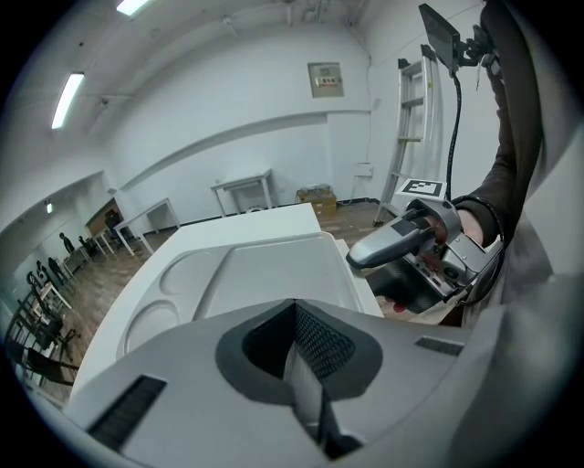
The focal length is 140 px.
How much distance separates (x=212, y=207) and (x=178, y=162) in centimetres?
105.8

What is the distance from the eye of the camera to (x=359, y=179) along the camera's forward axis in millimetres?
2086

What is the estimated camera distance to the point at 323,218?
2041 millimetres

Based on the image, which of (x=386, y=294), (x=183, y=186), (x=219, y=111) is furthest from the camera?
(x=183, y=186)

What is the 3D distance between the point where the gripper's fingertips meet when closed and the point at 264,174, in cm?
173.7

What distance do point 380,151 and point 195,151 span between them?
287.3cm

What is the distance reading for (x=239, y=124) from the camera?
1.628 metres

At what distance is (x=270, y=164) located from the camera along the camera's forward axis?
2032 mm

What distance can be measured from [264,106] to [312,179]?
132.2 cm

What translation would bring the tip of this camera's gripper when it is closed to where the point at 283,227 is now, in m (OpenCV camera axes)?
(-0.039, -0.067, 0.282)

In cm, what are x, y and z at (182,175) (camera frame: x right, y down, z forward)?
(-201.5, -102.9, 200.7)

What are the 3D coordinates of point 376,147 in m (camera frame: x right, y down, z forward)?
(1.203, -1.234, 1.669)

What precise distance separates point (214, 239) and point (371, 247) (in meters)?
0.429

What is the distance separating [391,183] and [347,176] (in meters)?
0.885

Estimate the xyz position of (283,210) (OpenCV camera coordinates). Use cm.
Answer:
(-3.9, -7.5, 48.9)

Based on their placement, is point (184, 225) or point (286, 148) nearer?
point (286, 148)

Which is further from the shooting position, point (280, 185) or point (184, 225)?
point (184, 225)

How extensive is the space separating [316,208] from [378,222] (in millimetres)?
926

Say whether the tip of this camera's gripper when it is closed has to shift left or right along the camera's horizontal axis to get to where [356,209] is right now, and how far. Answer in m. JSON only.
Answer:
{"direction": "right", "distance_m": 0.983}

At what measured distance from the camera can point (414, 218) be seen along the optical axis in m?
0.137

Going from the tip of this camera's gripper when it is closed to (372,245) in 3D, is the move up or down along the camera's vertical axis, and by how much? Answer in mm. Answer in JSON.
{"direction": "up", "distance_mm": 40}

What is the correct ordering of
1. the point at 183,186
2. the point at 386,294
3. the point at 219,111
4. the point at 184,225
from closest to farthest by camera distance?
the point at 386,294
the point at 219,111
the point at 183,186
the point at 184,225

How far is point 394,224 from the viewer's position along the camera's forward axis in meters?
0.138

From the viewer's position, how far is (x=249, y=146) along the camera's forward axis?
73.84 inches

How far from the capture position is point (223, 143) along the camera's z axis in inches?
71.47

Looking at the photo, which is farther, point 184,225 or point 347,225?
point 184,225

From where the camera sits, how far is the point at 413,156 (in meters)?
1.121
